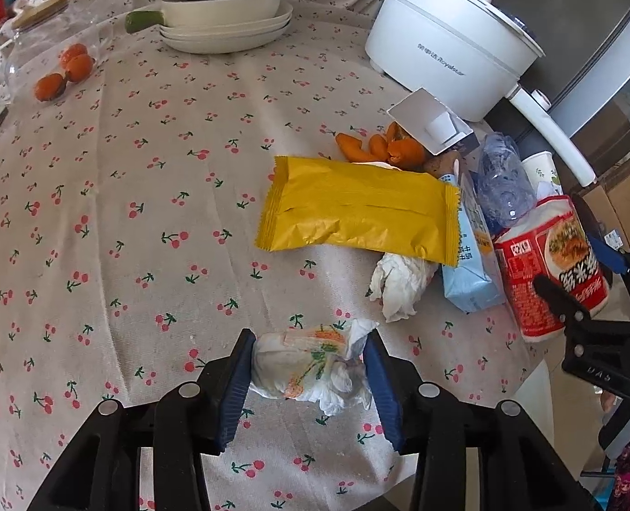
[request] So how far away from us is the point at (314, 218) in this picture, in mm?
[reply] about 169mm
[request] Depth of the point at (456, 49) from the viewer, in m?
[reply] about 0.234m
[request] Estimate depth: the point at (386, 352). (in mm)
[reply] about 97mm
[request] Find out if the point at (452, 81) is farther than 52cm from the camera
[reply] no
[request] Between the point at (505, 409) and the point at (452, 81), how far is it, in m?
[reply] about 0.354m
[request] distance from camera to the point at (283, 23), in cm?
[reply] about 25.9cm
